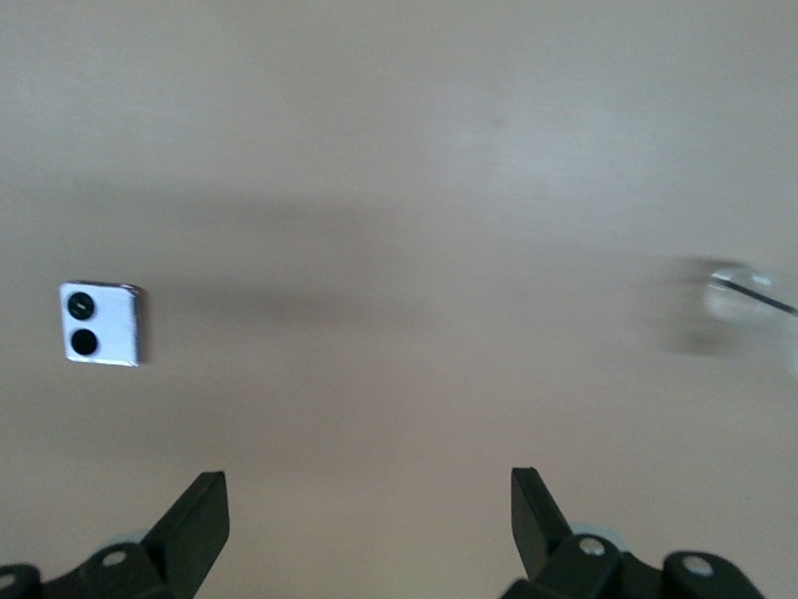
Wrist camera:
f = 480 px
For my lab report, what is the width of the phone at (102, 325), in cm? 8.0 centimeters, roughly.
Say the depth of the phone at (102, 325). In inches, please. 19.6 inches or so.
